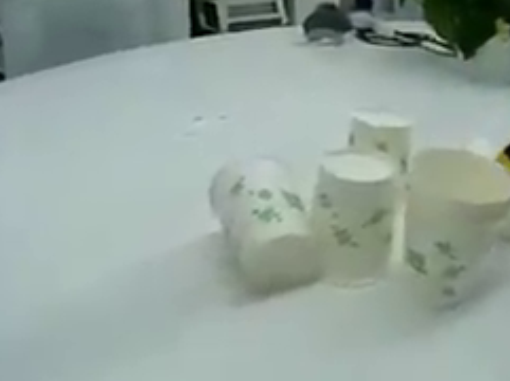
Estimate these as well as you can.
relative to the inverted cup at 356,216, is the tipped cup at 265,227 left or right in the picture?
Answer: Left
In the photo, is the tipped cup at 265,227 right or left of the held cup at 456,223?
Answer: Left
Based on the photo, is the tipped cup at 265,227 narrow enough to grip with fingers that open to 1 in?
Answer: No
